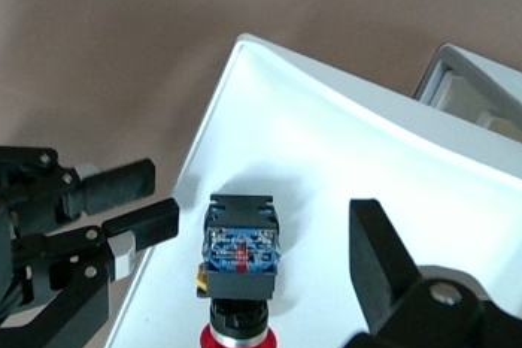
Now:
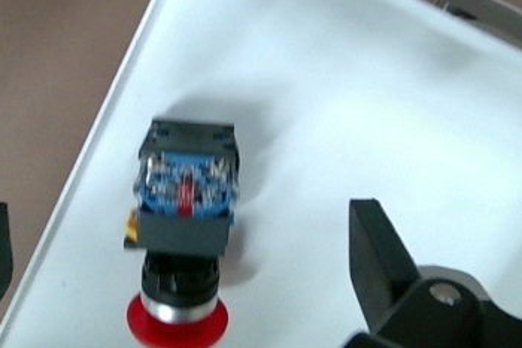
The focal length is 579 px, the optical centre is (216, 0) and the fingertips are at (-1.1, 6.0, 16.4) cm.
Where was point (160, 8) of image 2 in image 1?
[213, 116]
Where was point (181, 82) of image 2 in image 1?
[231, 167]
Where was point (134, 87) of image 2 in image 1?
[196, 173]
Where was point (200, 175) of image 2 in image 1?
[251, 242]
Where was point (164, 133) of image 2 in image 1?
[222, 208]
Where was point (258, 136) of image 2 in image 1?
[292, 203]
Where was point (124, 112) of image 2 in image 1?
[189, 191]
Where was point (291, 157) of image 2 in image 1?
[318, 217]
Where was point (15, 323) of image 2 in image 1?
out of view
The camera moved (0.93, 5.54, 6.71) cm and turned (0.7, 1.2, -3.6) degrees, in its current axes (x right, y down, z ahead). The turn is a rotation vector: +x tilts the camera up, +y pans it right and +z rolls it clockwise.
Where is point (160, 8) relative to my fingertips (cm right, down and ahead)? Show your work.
Same point in image 1: (213, 116)
Lens distortion: small
With the camera's turn undone = (213, 116) rotated by (-0.7, -1.2, 3.6) degrees = (193, 123)
Shift in y = 123 - 8 = 115 px
Pixels from centre = 123 - 0 = 123 px
Depth = (focal length × move down - pixels from centre × move ahead) / shift = (579 × 5.54 - 123 × 6.71) / 115 = (3207.66 - 825.33) / 115 = 2382.33 / 115 = 20.7 cm
Right of the camera = (x - centre x) × depth / focal length = (160 - 216) × 20.7 / 579 = -2.0 cm
Down from the camera = (y - centre y) × depth / focal length = (8 - 0) × 20.7 / 579 = 0.3 cm
From the fingertips = (right, down, depth) - fingertips = (-2.0, 0.3, 20.7) - (-1.1, 6.0, 16.4) = (-0.9, -5.7, 4.3) cm
Between the fingers? no
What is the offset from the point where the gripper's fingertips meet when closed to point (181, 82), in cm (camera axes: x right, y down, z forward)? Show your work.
Same point in image 1: (231, 167)
Lens distortion: small
With the camera's turn undone = (231, 167) rotated by (-0.7, -1.2, 3.6) degrees = (208, 175)
Shift in y = 175 - 82 = 93 px
Pixels from centre = 175 - 0 = 175 px
Depth = (focal length × move down - pixels from centre × move ahead) / shift = (579 × 5.54 - 175 × 6.71) / 93 = (3207.66 - 1174.25) / 93 = 2033.41 / 93 = 21.9 cm
Right of the camera = (x - centre x) × depth / focal length = (181 - 216) × 21.9 / 579 = -1.3 cm
Down from the camera = (y - centre y) × depth / focal length = (82 - 0) × 21.9 / 579 = 3.1 cm
From the fingertips = (right, down, depth) - fingertips = (-1.3, 3.1, 21.9) - (-1.1, 6.0, 16.4) = (-0.2, -2.9, 5.5) cm
Between the fingers? no
